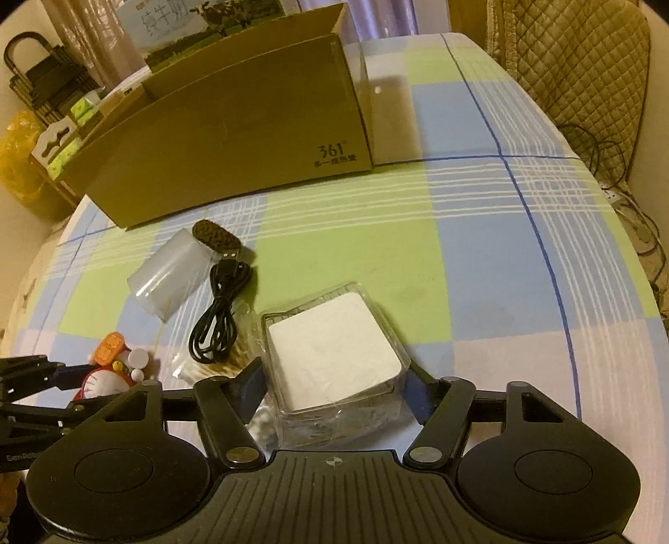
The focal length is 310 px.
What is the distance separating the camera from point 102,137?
0.700ft

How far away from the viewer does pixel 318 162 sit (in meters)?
0.26

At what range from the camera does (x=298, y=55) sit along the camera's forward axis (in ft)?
0.56

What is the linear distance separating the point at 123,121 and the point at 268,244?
18.2cm

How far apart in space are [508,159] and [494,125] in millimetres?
59

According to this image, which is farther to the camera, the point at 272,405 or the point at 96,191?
the point at 96,191

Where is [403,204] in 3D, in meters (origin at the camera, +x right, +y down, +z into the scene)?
(0.055, -0.068, 0.236)

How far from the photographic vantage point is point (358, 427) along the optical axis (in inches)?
4.95

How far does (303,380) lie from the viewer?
0.13 m

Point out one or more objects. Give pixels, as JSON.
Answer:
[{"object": "clear cotton-pad box", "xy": [334, 359]}]

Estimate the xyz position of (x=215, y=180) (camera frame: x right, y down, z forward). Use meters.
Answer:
(-0.114, -0.106, 0.276)

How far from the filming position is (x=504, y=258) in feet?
0.61

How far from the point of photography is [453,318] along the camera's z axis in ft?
0.58

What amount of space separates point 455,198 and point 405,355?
155mm

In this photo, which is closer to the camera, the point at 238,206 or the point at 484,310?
the point at 484,310

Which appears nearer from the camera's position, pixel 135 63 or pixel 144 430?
pixel 144 430

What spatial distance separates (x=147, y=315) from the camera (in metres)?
0.25

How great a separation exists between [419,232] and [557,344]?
0.404ft
